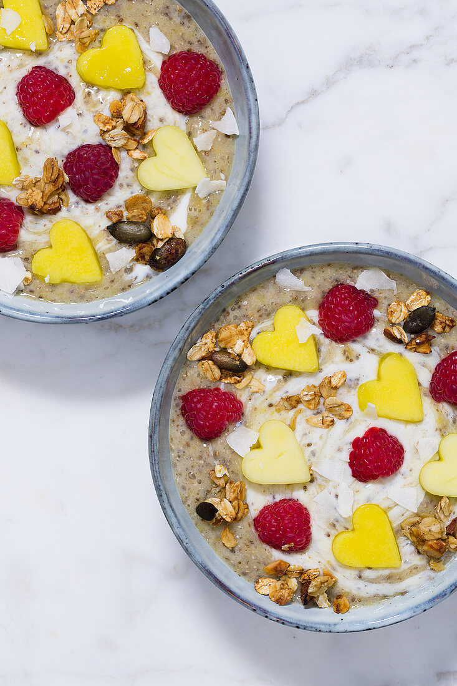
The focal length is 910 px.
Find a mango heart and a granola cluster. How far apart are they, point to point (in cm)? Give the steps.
Mango heart: pixel (171, 163), depth ≈ 32.9 cm
Granola cluster: pixel (307, 587), depth ≈ 32.7 cm
Gap in the image plane ≈ 16.0 cm
Depth gap = 32.9 - 32.7 = 0.2 cm
Straight-line distance = √(gap in the image plane² + depth gap²) = √(16.0² + 0.2²) = 16.0 cm
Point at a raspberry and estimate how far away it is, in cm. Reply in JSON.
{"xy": [189, 81], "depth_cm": 32.4}
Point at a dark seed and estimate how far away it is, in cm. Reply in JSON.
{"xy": [130, 232], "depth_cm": 33.1}
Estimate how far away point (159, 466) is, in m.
0.323
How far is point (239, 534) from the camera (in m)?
0.335
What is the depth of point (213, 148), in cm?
33.4
